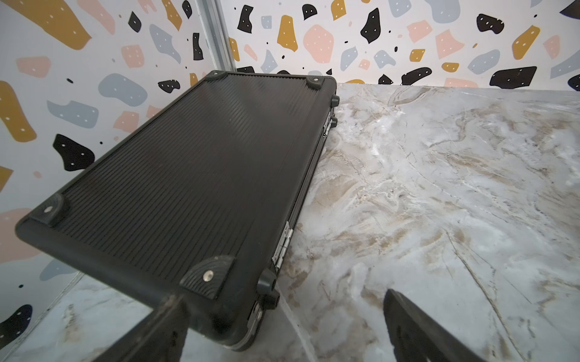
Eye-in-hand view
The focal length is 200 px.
What distance separates the spot at pixel (x=113, y=257) from the camera?
[A] 20 in
[B] 10 in
[C] 5 in
[C] 5 in
I need to know: is the flat black case located at (x=188, y=175) over 20 in from the camera?
[A] Yes
[B] No
[B] No
What's the extra depth of the spot at pixel (x=143, y=162) beyond the spot at pixel (x=201, y=326)?
[A] 3 in
[B] 7 in
[A] 3 in
How far does the spot at pixel (x=361, y=46) lie from the point of view of this shot?
[A] 14 in
[B] 25 in
[A] 14 in
